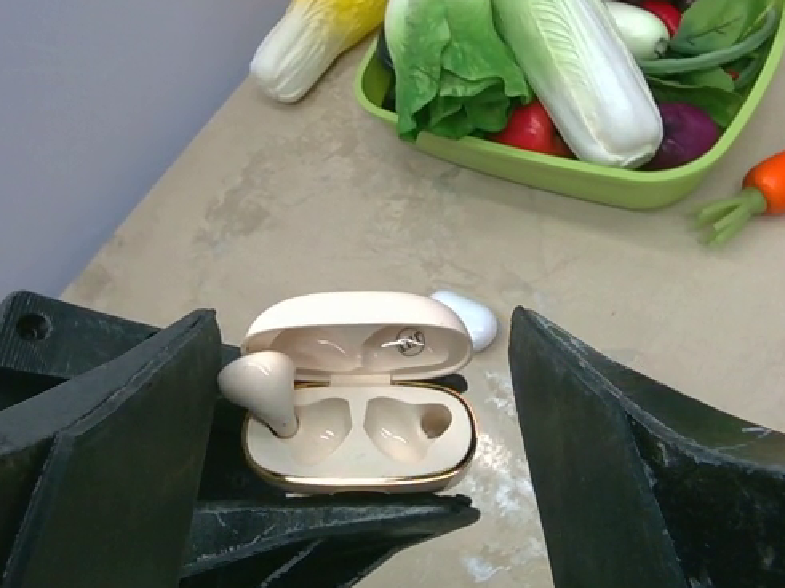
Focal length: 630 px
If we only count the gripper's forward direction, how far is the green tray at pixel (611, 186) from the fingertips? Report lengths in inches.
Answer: 10.9
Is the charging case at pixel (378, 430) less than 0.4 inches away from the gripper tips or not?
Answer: no
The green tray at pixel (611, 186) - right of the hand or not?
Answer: yes
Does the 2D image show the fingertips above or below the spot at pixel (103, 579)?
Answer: above
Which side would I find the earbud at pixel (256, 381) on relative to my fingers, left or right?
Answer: left
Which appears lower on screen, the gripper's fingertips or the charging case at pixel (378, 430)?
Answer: the charging case at pixel (378, 430)
